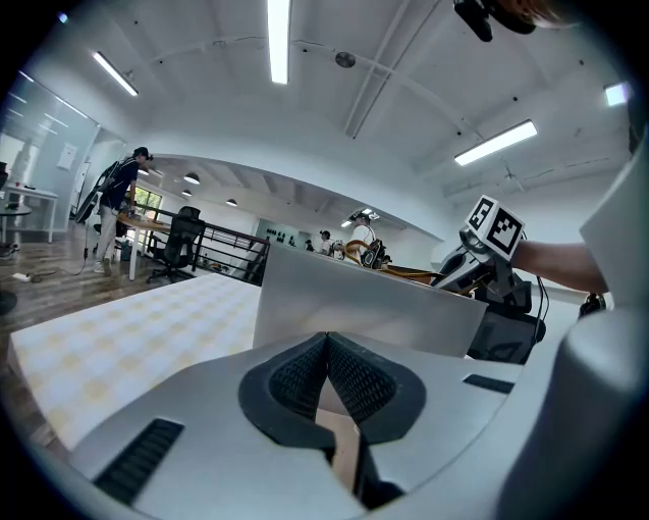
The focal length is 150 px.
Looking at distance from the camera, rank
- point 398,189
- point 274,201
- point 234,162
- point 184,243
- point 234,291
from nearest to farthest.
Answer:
point 234,291 < point 184,243 < point 234,162 < point 398,189 < point 274,201

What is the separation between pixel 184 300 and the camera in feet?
1.353

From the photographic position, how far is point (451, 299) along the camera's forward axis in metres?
0.163

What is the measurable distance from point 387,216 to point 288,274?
3.596 meters

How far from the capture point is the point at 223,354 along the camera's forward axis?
0.912 feet

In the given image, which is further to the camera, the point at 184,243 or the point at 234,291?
the point at 184,243

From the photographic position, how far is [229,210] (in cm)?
524.7

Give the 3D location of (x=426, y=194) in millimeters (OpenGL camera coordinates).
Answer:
(2514, 1625, -3235)

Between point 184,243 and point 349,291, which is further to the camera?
point 184,243

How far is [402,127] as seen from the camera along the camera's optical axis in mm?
2250

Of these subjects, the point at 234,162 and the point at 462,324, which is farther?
the point at 234,162

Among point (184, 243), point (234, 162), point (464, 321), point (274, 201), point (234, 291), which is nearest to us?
point (464, 321)

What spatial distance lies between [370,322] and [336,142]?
12.293 feet

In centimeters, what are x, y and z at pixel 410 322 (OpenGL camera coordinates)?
(10.8, -8.0, -17.3)

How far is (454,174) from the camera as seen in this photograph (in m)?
2.637

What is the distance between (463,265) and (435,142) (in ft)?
11.997

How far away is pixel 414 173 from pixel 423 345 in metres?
4.236

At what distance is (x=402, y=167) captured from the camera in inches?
122.08

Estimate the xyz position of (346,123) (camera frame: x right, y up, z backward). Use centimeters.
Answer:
(45.4, 277.5, -251.9)

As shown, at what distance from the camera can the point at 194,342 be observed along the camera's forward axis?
0.884ft

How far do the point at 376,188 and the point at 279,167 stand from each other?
2072mm

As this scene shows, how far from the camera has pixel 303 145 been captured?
2.776m

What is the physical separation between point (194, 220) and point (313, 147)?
2.643 m
